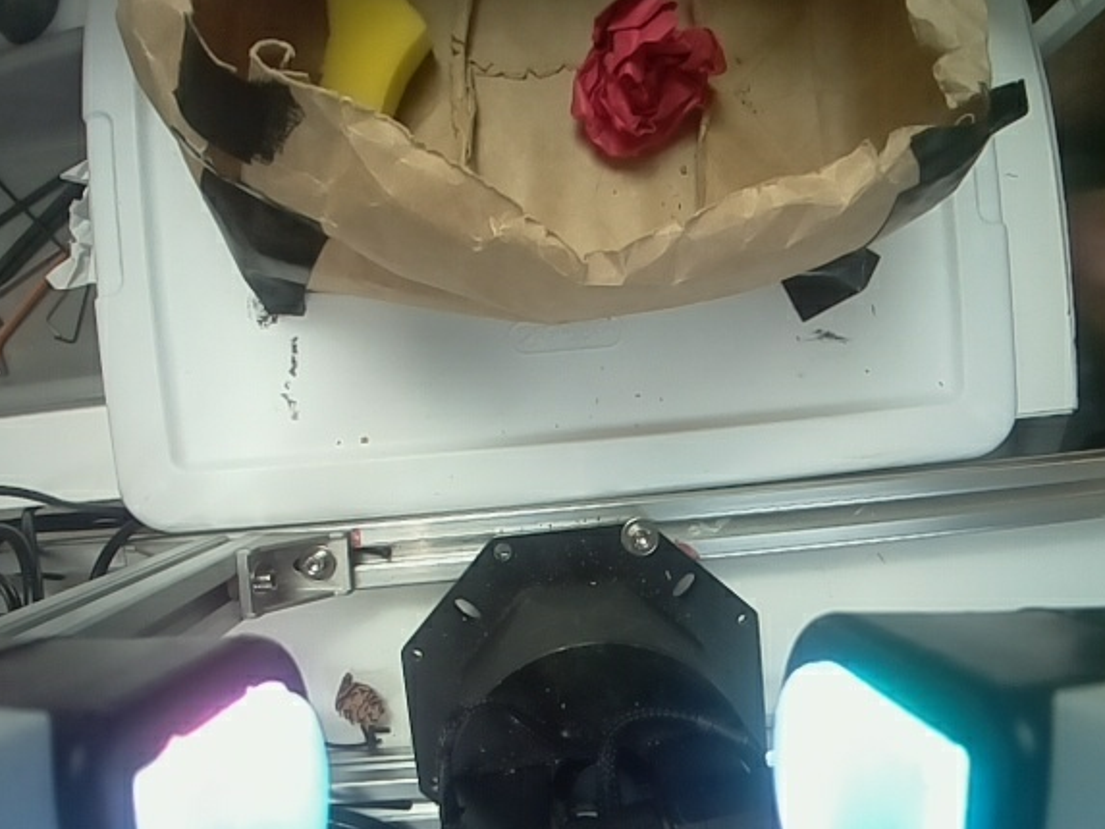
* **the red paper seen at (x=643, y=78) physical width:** 0.056 metres
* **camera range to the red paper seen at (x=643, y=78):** 0.245 metres
